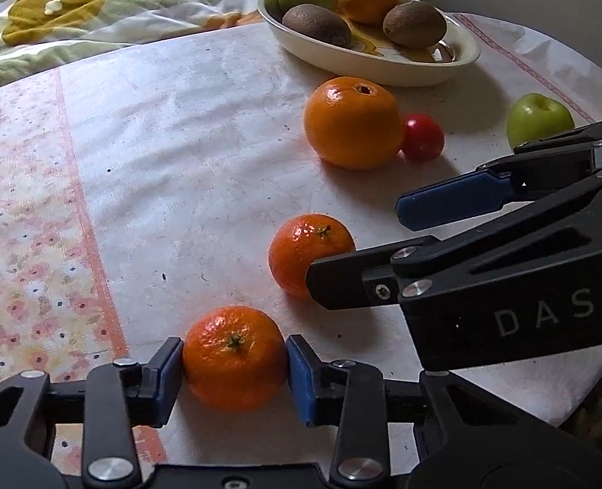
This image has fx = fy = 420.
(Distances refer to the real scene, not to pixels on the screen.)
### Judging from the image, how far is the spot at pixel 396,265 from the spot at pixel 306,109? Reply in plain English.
The distance is about 5.7 in.

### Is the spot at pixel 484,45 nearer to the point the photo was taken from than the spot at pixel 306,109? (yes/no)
No.

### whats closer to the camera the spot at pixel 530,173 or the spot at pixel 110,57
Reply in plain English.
The spot at pixel 530,173 is closest.

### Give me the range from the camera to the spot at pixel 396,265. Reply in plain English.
It's 4.3 in away.

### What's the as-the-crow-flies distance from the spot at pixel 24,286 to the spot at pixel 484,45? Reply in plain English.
I get 19.4 in.

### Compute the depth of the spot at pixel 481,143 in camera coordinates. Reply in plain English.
Approximately 11.1 in.

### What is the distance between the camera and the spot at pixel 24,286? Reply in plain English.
Looks like 6.6 in.

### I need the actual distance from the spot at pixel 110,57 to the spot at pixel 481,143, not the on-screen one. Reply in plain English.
My estimate is 12.0 in.

